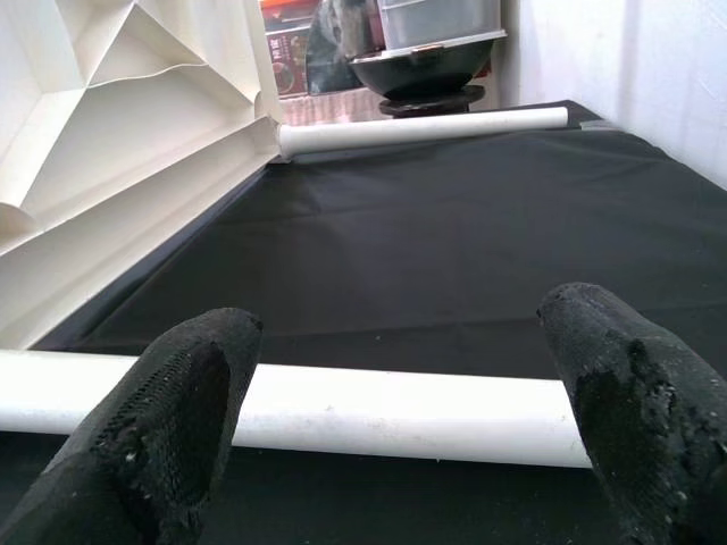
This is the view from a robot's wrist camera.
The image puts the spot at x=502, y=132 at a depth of 70.5 centimeters.
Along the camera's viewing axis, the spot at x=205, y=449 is 7.1 centimeters out.
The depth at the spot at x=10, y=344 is 27.9 centimeters.
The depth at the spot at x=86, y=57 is 34.1 centimeters.
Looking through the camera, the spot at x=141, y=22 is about 39.2 centimeters away.
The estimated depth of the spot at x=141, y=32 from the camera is 39.8 centimeters.
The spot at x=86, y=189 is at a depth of 33.3 centimeters.
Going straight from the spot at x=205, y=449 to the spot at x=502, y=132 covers 71.7 centimeters.
